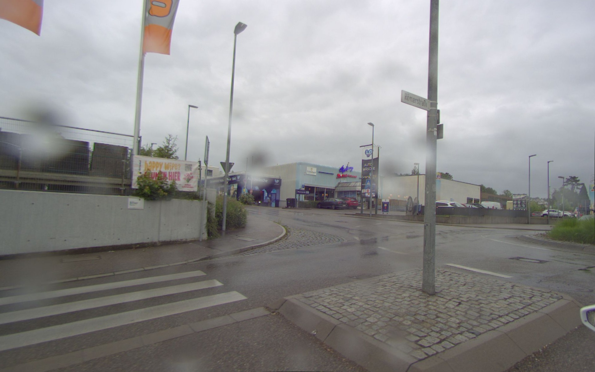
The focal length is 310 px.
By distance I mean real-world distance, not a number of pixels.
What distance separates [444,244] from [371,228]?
548 cm

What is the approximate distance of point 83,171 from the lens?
9029mm

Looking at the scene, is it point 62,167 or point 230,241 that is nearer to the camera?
point 62,167

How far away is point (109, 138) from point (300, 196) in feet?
112

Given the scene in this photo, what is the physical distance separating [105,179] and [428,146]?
9.05 metres

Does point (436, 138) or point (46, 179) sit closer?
point (436, 138)

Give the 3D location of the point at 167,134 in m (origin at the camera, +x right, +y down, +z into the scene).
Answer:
(-12.19, -4.80, 28.13)

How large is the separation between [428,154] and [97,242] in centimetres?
870

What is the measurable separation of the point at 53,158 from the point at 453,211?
32239mm

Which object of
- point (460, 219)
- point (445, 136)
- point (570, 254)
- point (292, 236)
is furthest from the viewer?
point (460, 219)

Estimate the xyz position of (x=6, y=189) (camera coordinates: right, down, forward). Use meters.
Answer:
(-7.17, 0.03, 7.47)

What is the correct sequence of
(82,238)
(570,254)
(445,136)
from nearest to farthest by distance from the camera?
(445,136)
(82,238)
(570,254)

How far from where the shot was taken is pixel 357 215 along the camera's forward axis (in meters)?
25.9

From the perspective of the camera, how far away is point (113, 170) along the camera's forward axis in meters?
9.45

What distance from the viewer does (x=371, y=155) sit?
96.8 ft

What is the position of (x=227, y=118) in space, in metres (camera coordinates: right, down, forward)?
(-2.95, -2.73, 12.52)

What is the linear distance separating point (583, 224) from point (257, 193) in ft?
127

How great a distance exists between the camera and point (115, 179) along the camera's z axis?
9287 millimetres

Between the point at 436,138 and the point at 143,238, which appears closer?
the point at 436,138

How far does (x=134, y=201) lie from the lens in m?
9.08

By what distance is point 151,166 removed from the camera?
969 cm

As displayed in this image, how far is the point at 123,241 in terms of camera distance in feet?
29.0

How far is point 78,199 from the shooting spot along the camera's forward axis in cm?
829
